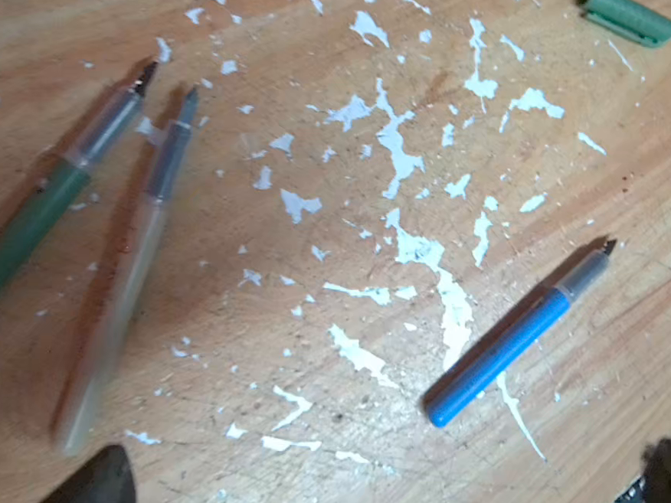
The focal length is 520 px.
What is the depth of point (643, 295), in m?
0.267
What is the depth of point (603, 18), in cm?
27.0
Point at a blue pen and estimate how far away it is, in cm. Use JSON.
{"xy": [444, 406], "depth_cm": 21.3}
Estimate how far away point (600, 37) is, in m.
0.274
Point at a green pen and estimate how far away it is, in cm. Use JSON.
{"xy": [41, 210], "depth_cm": 17.2}
